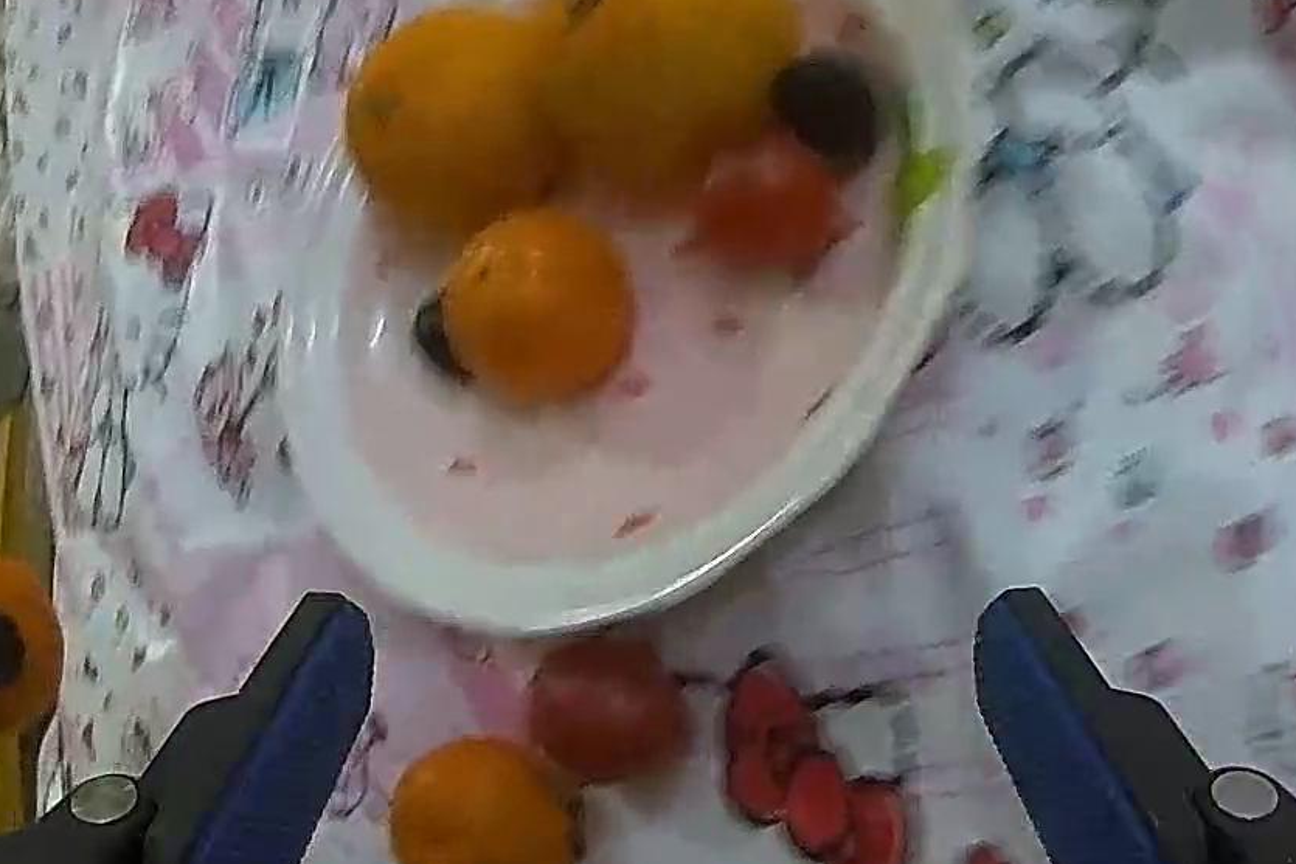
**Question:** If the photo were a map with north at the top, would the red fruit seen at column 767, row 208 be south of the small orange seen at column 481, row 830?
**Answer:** No.

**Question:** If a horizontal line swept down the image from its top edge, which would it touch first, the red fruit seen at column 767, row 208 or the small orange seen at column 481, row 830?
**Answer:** The red fruit.

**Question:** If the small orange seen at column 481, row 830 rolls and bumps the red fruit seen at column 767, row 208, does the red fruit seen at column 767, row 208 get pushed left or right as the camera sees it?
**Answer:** Right.

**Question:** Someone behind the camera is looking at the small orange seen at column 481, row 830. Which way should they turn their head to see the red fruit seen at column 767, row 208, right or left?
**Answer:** Right.

